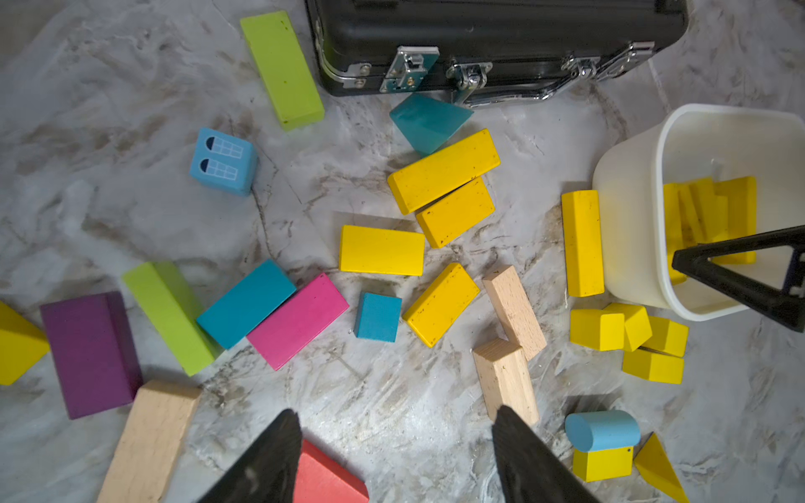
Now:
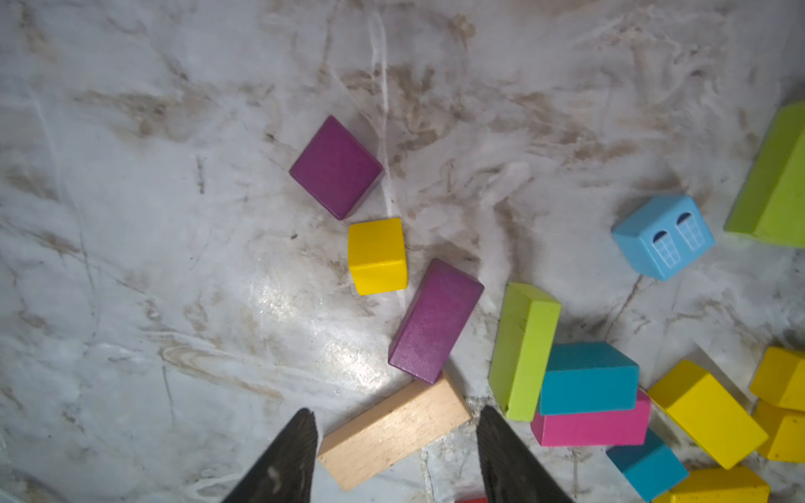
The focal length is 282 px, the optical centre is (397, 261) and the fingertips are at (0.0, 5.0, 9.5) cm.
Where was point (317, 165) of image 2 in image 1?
out of view
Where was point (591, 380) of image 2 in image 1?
[242, 296]
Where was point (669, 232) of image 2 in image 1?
[210, 158]
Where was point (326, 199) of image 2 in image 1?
out of view
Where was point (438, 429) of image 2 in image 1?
[173, 431]
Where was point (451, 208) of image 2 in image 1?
[41, 254]
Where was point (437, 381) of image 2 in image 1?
[135, 396]
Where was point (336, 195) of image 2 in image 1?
out of view
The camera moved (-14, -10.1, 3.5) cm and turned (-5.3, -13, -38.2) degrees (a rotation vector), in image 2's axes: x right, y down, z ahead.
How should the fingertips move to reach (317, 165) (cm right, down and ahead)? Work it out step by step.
In image 1: out of view, so can't triangulate
Depth by eye ≈ 11.9 cm
Right of the camera ≈ -3.4 cm
Down from the camera ≈ -3.8 cm
From the fingertips = (right, down, depth) - fingertips = (-3.4, -3.8, 11.9) - (0.0, 5.0, 9.5) = (-3.4, -8.8, 2.4) cm
Is that point where the fingertips would close? no
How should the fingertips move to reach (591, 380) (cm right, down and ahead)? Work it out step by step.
In image 1: (242, 296)
Lens distortion: small
With the camera's turn undone = (242, 296) rotated by (5.3, 13, 38.2) degrees = (331, 194)
Parallax in x = 331 - 591 = -260 px
Pixels from centre = 331 - 397 = -66 px
Depth = (focal length * move right - pixels from centre * move ahead) / parallax = (282 * (-14) - (-66) * 3.5) / (-260) = (-3948 - (-231)) / (-260) = -3717 / (-260) = 14.3 cm
Right of the camera ≈ 9.8 cm
Down from the camera ≈ 5.7 cm
From the fingertips = (right, down, depth) - fingertips = (9.8, 5.7, 14.3) - (0.0, 5.0, 9.5) = (9.8, 0.7, 4.8) cm
Is that point where the fingertips would close? no
